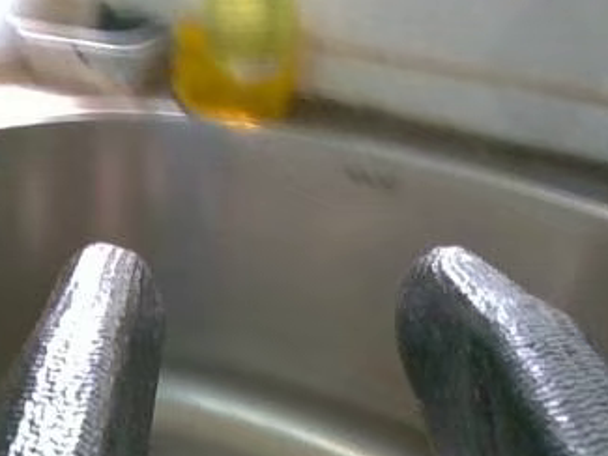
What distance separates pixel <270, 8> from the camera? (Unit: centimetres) 40.5
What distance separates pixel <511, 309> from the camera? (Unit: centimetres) 8.1
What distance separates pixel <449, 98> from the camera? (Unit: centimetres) 45.4
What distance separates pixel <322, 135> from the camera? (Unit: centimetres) 43.2
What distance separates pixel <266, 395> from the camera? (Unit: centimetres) 48.4
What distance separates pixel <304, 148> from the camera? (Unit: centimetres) 43.2
